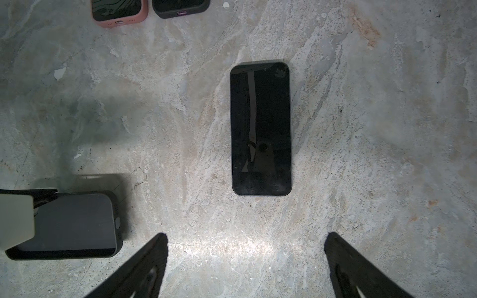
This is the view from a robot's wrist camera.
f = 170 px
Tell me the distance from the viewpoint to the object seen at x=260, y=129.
~197 millimeters
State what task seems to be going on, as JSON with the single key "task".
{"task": "possibly picking up or sorting phones"}
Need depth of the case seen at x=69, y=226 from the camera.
~222 millimeters
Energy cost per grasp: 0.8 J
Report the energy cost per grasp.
0.8 J
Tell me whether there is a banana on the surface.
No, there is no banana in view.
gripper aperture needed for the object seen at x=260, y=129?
~70 millimeters
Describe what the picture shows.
A black phone lies face up on a grey, stone-patterned surface between two dark gripper fingers, with two partly visible phone-like items at the top and a dark tray-like object at the left.
